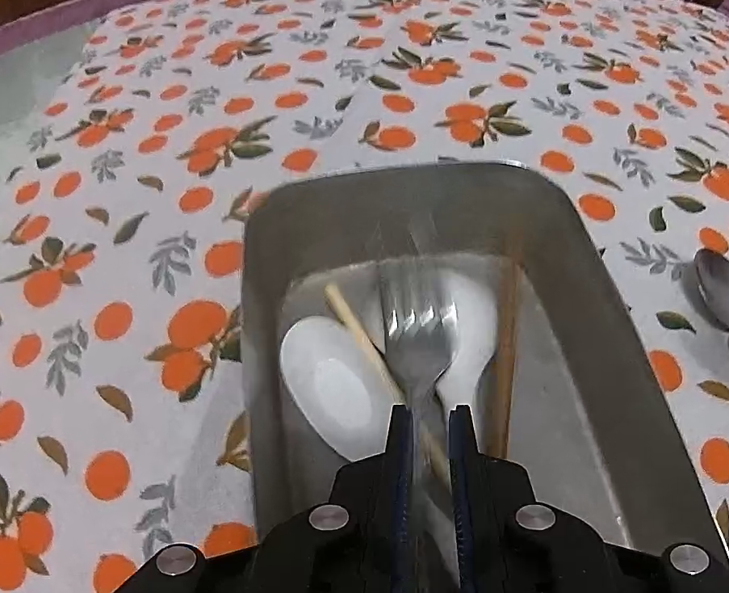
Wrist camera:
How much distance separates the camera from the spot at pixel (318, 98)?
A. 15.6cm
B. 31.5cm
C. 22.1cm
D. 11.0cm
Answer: B
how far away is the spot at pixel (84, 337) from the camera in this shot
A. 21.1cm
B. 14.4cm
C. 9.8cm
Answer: A
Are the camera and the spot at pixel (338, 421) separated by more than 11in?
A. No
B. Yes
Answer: A
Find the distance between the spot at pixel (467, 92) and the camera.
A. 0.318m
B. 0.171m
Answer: A
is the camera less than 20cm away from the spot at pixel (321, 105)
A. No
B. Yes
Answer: A
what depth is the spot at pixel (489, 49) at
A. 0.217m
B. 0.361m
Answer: B
